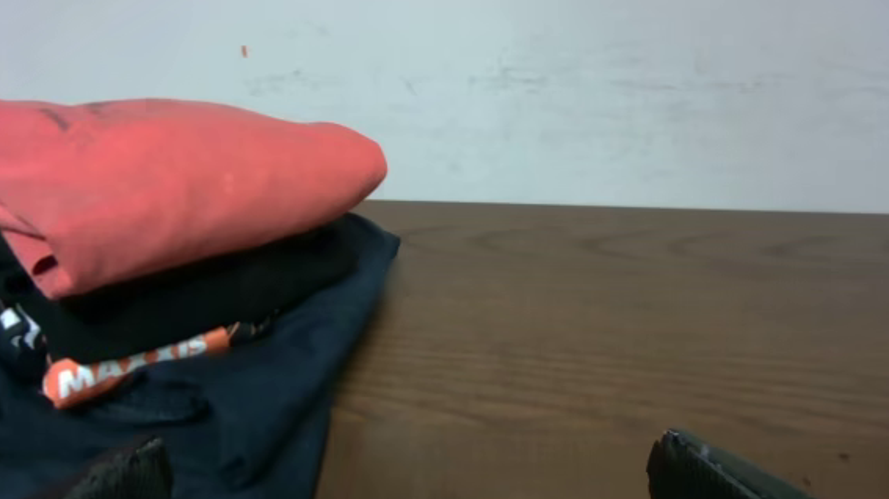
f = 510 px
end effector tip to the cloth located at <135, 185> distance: 7 inches.
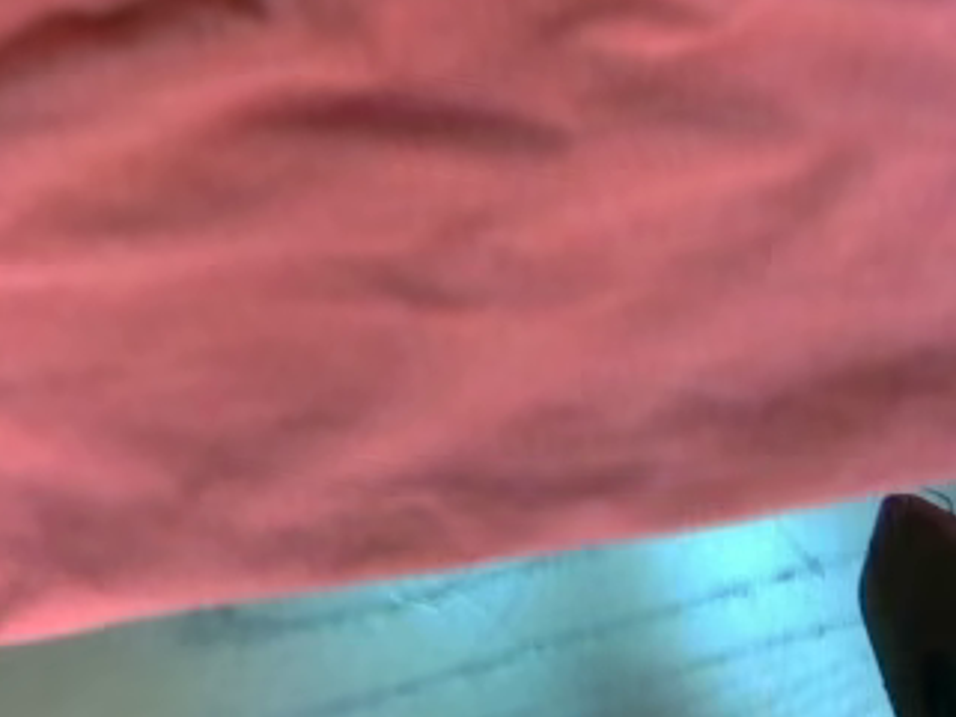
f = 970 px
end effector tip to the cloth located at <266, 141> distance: 4 inches.
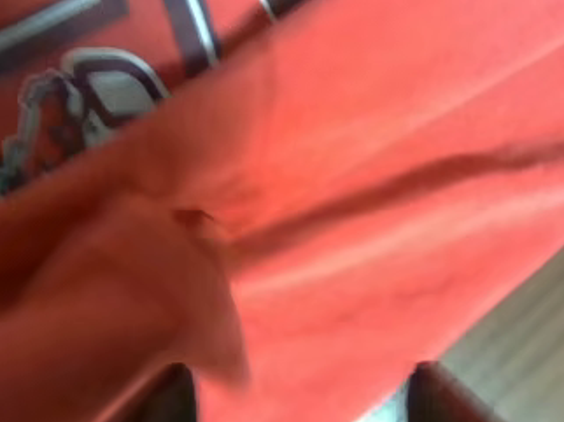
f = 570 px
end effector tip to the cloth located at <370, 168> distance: 4 inches.
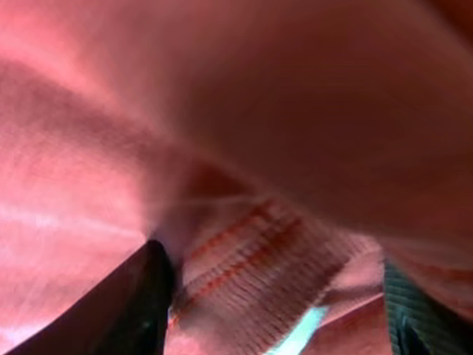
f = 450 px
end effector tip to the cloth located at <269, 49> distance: 2 inches.
